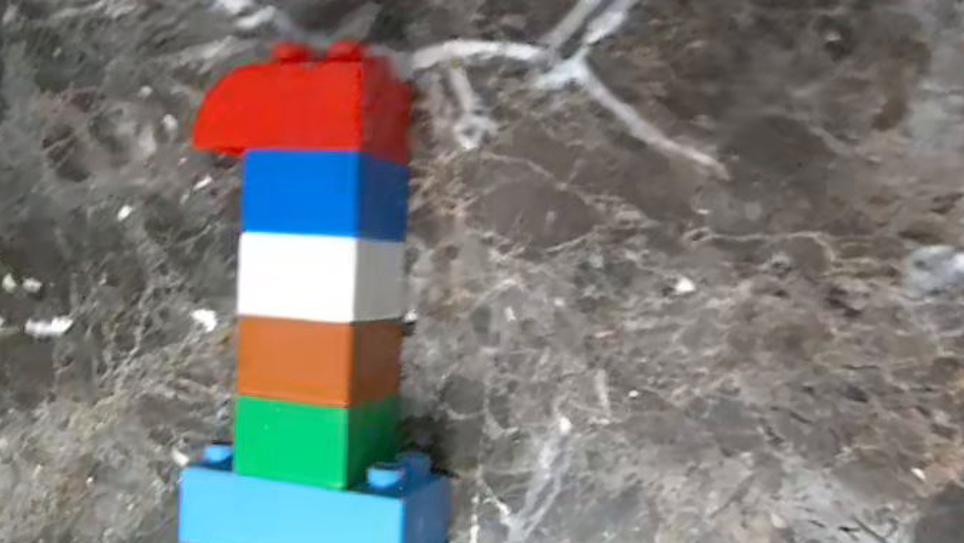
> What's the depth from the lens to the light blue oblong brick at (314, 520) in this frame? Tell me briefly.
It's roughly 240 millimeters from the lens.
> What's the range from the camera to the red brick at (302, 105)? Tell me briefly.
It's 234 millimeters away.
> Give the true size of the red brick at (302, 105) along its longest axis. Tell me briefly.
I make the red brick at (302, 105) about 52 millimeters.
